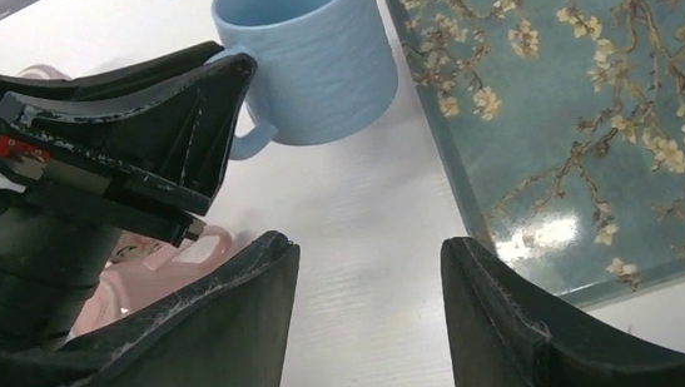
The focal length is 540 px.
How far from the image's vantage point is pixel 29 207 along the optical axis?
22.7cm

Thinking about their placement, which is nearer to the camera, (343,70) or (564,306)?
(564,306)

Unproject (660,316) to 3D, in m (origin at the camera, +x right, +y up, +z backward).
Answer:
(0.196, -0.075, -0.321)

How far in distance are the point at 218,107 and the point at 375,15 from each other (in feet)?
0.35

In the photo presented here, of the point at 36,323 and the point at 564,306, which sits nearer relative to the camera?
the point at 564,306

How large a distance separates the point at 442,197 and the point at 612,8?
18.0 cm

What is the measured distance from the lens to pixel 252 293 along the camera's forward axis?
0.10 meters

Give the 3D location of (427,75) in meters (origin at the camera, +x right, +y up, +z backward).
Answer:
(0.068, 0.093, -0.420)

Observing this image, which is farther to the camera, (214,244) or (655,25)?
(214,244)

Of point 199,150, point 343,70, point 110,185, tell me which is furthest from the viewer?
point 343,70

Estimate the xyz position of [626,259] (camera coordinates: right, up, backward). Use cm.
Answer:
(18.0, -4.2, -33.2)

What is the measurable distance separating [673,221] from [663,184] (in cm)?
2.4

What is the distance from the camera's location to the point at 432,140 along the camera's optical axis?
413mm

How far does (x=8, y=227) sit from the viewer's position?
226 mm

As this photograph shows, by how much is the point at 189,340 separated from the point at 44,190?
0.16m

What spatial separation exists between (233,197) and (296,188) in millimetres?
65

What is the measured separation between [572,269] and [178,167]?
0.824 ft

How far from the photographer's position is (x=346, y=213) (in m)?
0.43

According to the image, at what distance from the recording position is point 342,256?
430mm

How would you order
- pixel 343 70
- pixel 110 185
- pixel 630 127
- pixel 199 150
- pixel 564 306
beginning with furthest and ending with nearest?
pixel 630 127 → pixel 343 70 → pixel 199 150 → pixel 110 185 → pixel 564 306

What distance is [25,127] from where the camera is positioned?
0.674ft

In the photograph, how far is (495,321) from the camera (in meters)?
0.09

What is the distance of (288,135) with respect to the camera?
1.071ft
